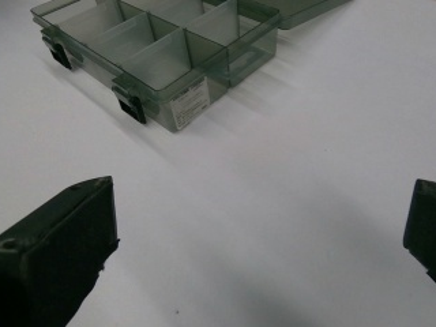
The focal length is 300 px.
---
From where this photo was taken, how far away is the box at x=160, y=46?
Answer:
Approximately 23.0 cm.
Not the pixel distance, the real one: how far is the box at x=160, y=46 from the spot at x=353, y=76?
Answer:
Approximately 15.9 cm.
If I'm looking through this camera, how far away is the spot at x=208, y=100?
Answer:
Approximately 23.3 cm.
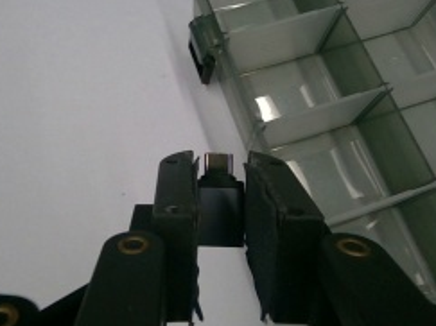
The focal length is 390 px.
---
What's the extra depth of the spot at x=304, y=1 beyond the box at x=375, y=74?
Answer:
Approximately 4.2 cm.
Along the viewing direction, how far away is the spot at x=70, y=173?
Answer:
Approximately 20.5 cm.
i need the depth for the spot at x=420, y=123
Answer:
Approximately 22.8 cm.
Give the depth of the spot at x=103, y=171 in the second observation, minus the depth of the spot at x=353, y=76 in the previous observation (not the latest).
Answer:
-3.4 cm.
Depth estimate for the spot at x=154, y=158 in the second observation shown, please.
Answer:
Approximately 21.2 cm.
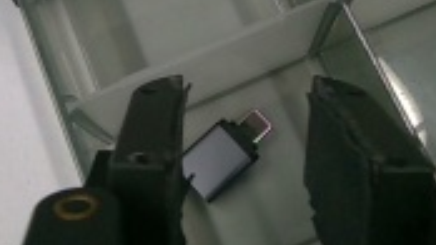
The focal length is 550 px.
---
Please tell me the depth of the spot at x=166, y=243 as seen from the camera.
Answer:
Approximately 7.5 cm.
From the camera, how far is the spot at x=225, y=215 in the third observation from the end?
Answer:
Approximately 17.9 cm.
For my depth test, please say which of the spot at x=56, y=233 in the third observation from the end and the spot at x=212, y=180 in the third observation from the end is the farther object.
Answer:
The spot at x=212, y=180 in the third observation from the end.
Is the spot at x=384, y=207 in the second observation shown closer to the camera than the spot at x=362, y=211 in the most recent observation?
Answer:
No.
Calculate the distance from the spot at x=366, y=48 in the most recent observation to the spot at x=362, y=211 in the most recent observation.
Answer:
Approximately 4.9 cm.
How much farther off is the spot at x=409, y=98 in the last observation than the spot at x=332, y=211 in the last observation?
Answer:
Approximately 6.5 cm.
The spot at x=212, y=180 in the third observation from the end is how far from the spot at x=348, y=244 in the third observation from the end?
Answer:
Approximately 9.0 cm.
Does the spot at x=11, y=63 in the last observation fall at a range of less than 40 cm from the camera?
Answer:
Yes.
